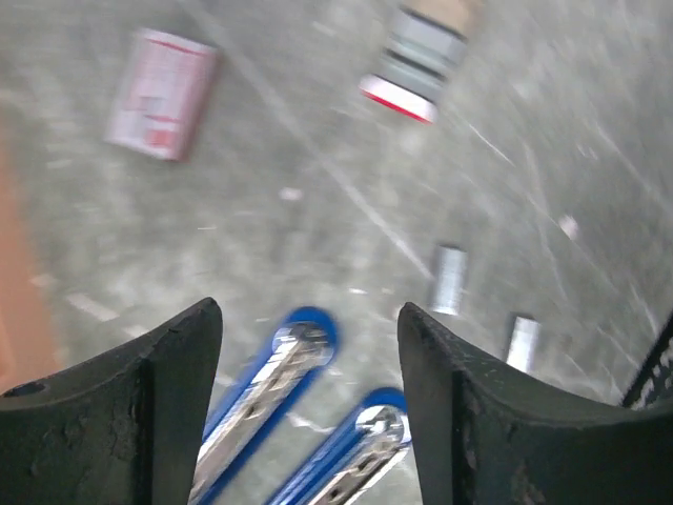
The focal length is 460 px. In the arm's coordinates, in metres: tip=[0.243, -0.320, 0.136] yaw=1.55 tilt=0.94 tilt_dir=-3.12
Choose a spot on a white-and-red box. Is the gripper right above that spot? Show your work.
White-and-red box: at (168, 76)
Spot straight below the gripper: (328, 294)
Error right in the picture ≈ -0.092 m
Error up in the picture ≈ 0.124 m
Picture right, in the arm's axes = (cos(yaw), sin(yaw)) = (cos(1.55), sin(1.55)) = (0.021, 1.000)
Picture up, in the arm's axes = (-sin(yaw), cos(yaw)) = (-1.000, 0.021)
Move = error right × picture right + error up × picture up = -0.092 × (0.021, 1.000) + 0.124 × (-1.000, 0.021) = (-0.126, -0.089) m
Target = tip + move = (0.243, -0.320) + (-0.126, -0.089) = (0.117, -0.409) m
Length of the move = √((-0.126)² + (-0.089)²) = 0.154 m
Lined up (within 0.02 m)? 0.154 ≥ 0.02, so no
